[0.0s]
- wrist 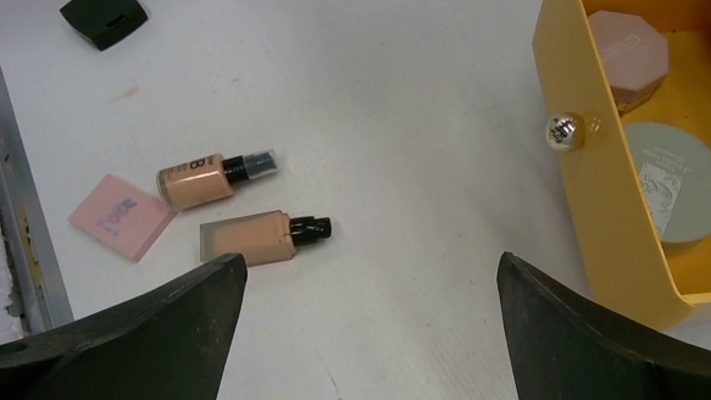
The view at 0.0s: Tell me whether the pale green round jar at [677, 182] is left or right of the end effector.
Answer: right
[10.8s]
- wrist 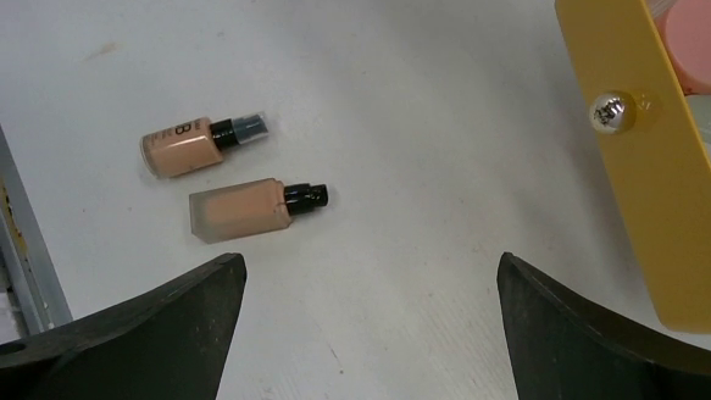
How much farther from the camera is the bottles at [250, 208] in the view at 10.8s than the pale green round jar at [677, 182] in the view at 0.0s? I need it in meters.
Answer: 0.080
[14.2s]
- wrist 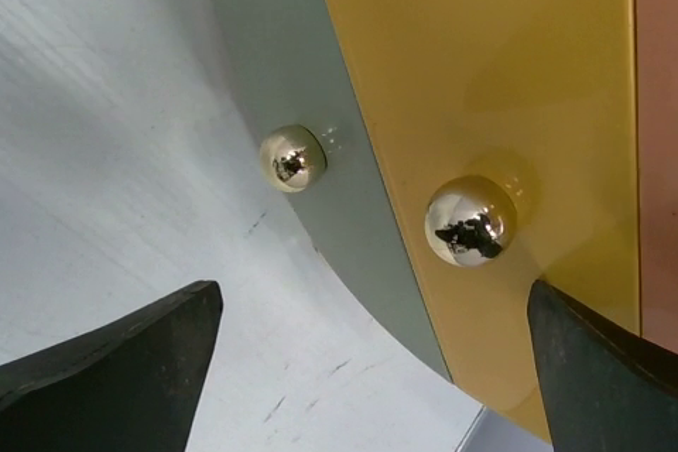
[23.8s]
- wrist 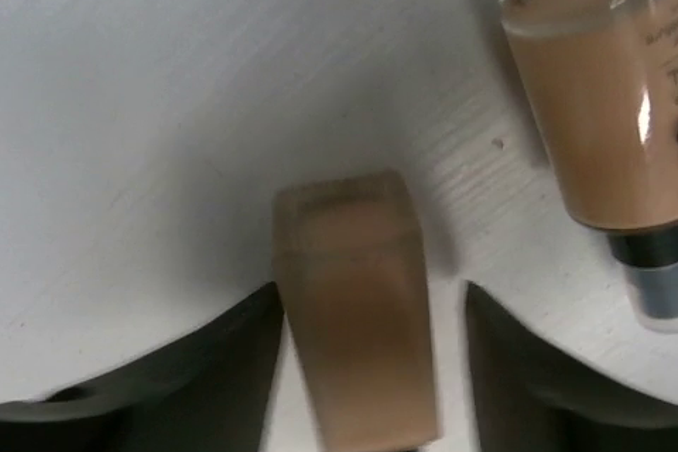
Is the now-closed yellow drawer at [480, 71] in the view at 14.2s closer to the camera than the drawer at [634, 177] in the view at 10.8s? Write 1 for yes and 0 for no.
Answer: 1
